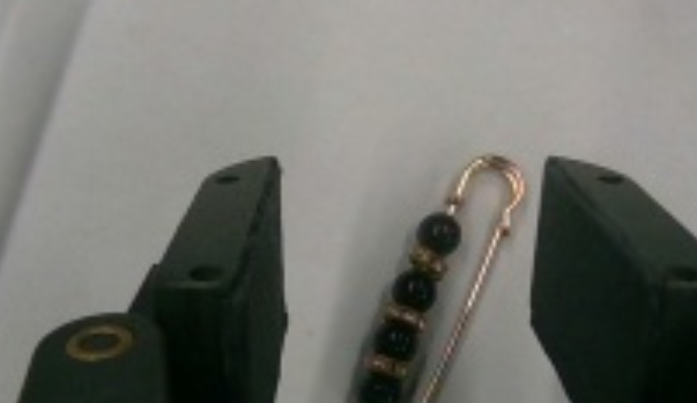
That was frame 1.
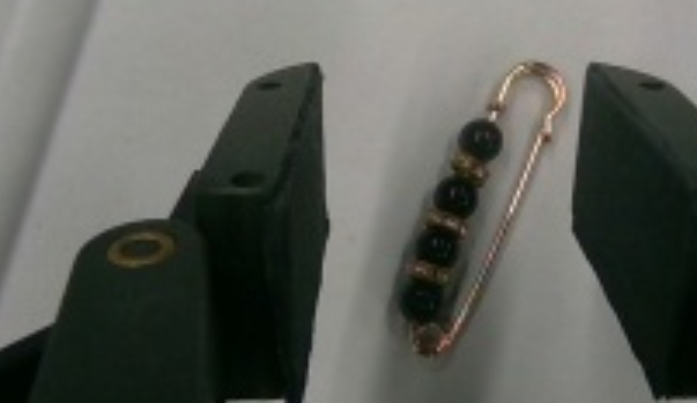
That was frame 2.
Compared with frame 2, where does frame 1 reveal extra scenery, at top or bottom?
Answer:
top
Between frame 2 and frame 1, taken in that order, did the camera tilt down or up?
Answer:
up
